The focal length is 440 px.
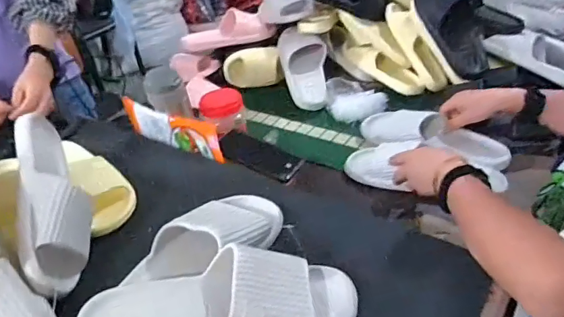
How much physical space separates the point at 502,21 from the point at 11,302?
1177 millimetres

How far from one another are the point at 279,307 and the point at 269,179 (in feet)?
1.143

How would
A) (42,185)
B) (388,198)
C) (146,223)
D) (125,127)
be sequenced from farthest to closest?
(125,127) → (388,198) → (146,223) → (42,185)

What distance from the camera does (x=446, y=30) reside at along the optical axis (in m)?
1.045

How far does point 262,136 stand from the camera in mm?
944

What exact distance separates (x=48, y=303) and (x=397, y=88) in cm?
93.1

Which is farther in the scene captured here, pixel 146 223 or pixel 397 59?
pixel 397 59

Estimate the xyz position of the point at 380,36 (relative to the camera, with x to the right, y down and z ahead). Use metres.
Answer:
(0.248, -0.307, 1.148)

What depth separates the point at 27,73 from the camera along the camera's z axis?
834 millimetres

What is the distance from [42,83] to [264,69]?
1.702ft

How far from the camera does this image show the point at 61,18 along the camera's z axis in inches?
36.74

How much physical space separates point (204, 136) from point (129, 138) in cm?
18.9

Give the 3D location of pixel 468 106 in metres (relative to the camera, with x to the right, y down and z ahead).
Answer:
(0.365, -0.100, 0.890)

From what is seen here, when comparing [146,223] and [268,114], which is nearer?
[146,223]

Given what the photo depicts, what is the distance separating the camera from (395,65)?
114.2 centimetres

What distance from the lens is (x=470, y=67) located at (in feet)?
3.435

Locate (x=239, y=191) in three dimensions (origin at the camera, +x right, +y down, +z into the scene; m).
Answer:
(-0.072, 0.055, 0.730)

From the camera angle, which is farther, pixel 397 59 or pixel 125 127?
pixel 397 59

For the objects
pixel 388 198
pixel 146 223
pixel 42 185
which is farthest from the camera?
pixel 388 198

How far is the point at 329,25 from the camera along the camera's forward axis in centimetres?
118.0

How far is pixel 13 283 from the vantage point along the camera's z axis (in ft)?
1.432

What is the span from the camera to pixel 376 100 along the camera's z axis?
3.474ft

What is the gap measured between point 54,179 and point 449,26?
0.899m
